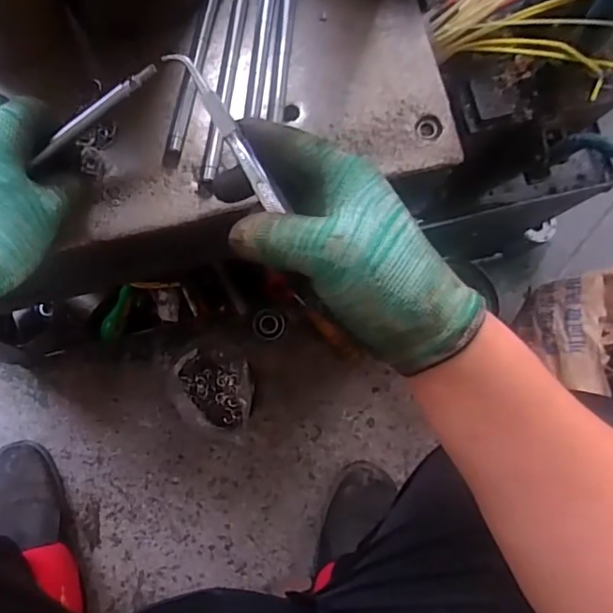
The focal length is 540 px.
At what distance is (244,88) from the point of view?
0.406 m

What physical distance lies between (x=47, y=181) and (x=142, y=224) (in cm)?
7.2

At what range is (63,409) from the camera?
73.1 centimetres

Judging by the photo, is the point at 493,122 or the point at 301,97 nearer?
the point at 301,97

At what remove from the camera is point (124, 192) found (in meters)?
0.372

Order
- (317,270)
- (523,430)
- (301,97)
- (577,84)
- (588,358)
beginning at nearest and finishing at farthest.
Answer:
(317,270) → (523,430) → (301,97) → (577,84) → (588,358)

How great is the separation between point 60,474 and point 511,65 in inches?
28.31

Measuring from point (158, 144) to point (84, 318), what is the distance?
1.296ft

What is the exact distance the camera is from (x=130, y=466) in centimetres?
74.0

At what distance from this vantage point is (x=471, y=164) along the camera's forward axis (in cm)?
60.1

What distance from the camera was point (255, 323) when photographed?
810 millimetres

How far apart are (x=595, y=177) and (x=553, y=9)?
0.223 m

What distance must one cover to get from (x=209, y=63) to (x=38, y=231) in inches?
7.49

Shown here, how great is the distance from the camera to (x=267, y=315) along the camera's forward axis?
81.4 cm

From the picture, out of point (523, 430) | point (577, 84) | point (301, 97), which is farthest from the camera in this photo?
point (577, 84)

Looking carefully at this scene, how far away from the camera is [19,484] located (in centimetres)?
65.1

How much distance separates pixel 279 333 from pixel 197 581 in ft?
1.243

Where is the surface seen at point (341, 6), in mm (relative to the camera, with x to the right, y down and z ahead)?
(19, -224, 437)

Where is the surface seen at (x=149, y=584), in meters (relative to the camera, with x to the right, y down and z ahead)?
(-0.227, 0.396, 0.718)

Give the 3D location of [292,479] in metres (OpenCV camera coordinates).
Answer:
(-0.028, 0.258, 0.797)

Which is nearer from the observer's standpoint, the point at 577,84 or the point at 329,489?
the point at 577,84

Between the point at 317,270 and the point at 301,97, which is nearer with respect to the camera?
the point at 317,270

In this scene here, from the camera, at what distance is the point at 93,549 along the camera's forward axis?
0.704 metres
